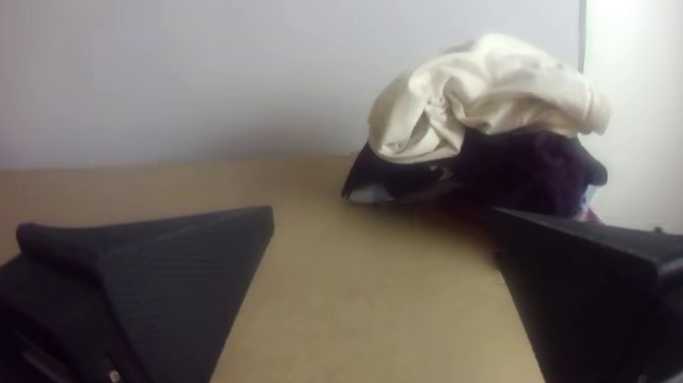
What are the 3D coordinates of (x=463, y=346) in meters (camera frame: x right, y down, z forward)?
(0.085, 0.119, 0.226)

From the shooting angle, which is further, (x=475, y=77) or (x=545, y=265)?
(x=475, y=77)

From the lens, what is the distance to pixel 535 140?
244mm

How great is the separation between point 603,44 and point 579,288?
2.787 feet

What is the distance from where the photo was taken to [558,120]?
0.794ft

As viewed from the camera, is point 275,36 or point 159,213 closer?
point 159,213

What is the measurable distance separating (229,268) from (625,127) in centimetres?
100.9

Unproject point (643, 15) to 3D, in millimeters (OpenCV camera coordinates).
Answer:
(776, -418, 534)

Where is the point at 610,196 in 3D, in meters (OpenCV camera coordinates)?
(0.784, 0.055, 0.789)

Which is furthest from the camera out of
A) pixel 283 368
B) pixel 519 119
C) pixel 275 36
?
pixel 275 36

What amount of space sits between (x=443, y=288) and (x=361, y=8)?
508 millimetres

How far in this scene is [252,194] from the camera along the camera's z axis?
46.6cm

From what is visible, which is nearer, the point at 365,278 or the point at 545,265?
the point at 545,265

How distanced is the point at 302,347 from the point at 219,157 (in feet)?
1.791

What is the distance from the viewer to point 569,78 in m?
0.233

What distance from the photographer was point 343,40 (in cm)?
59.2

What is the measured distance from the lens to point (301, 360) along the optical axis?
0.232 m

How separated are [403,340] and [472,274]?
9.6 cm

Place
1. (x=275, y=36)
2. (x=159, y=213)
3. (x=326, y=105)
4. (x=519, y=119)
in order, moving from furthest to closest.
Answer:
(x=326, y=105)
(x=275, y=36)
(x=159, y=213)
(x=519, y=119)

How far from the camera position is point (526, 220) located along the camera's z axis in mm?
77

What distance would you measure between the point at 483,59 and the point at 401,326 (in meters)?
0.238

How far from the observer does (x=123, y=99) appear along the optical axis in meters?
0.637

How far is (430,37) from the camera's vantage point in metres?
0.589
